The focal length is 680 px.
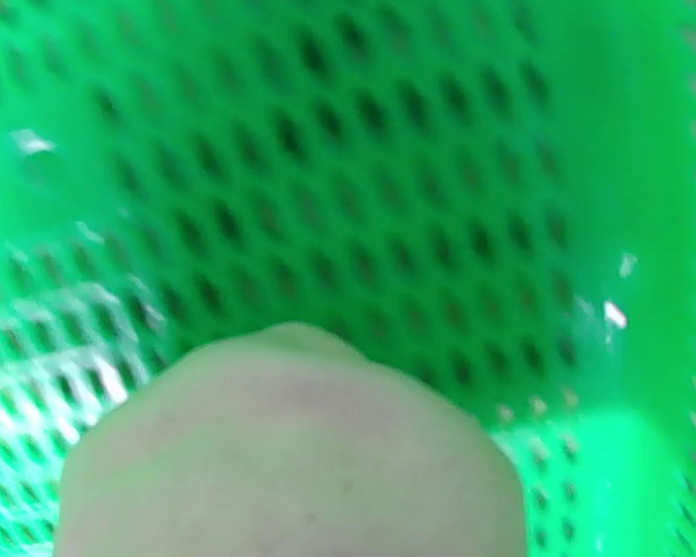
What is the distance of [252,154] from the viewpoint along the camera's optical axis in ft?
0.34

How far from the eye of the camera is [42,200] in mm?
104

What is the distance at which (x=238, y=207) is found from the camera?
106 millimetres

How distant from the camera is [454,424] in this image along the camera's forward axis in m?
0.08

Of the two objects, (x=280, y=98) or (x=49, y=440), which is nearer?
(x=280, y=98)

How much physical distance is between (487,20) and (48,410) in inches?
4.10

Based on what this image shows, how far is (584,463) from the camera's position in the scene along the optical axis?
0.411 ft

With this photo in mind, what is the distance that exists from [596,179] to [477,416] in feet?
0.15

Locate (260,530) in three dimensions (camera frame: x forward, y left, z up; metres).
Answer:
(0.070, 0.009, -0.027)

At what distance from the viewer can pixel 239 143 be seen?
0.334 ft

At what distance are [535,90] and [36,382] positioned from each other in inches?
4.01

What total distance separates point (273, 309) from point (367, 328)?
16 millimetres

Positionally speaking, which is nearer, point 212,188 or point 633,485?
point 212,188

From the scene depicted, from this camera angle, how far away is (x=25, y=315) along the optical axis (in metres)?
0.11

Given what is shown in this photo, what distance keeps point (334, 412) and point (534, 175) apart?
51 millimetres

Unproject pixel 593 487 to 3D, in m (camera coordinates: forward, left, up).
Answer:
(0.128, -0.051, -0.042)

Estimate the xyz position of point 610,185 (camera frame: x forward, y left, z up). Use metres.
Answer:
(0.103, -0.043, 0.015)

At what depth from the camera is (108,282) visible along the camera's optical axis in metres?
0.11

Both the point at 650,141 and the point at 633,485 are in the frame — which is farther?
the point at 633,485

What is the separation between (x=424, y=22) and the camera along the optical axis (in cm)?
9.5
